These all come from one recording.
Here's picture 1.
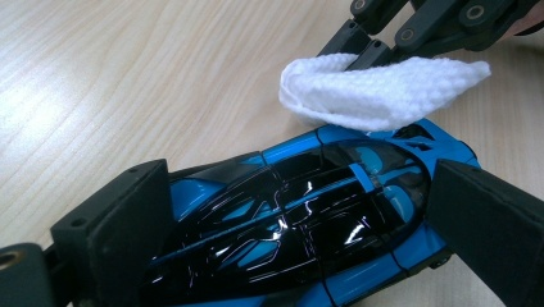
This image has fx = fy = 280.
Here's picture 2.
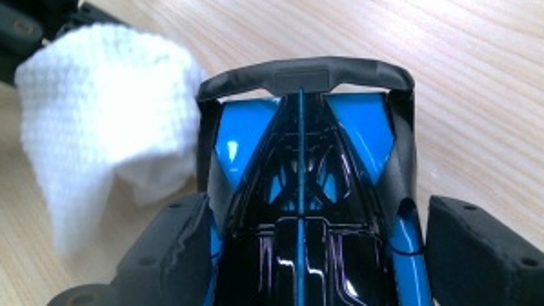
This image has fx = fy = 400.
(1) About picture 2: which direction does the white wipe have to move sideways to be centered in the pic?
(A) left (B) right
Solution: B
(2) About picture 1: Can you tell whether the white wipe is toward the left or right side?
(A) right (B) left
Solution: A
